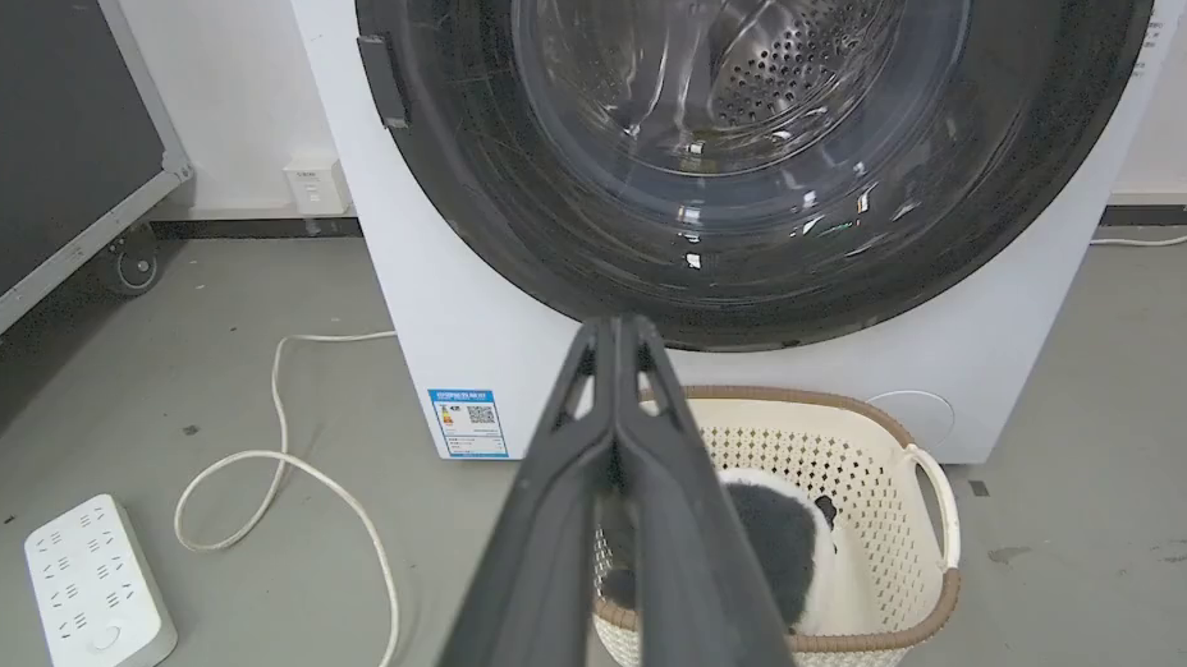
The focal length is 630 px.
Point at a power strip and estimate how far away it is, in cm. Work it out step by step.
Location: (106, 625)
Endpoints: (43, 628), (152, 581)
Size in pixels = √((152 - 43)² + (628 - 581)²) = 119 px
Physical size ≈ 10.6 cm
Distance from the camera = focal length × physical size / size in pixels = 630 × 10.6 / 119 = 56.1 cm
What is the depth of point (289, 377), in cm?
89.7
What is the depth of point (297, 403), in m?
0.851
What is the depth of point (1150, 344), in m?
0.852
